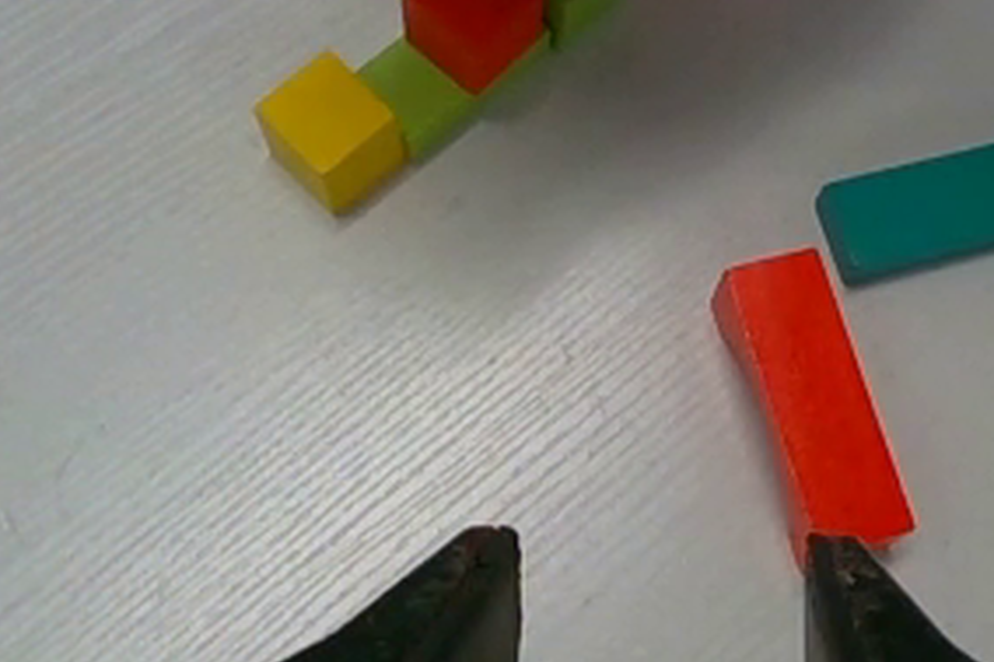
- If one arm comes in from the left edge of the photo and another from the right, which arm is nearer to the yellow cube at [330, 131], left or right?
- left
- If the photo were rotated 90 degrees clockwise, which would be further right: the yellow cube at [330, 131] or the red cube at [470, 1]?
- the red cube
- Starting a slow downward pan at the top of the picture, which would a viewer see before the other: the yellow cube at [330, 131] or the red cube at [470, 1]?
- the red cube
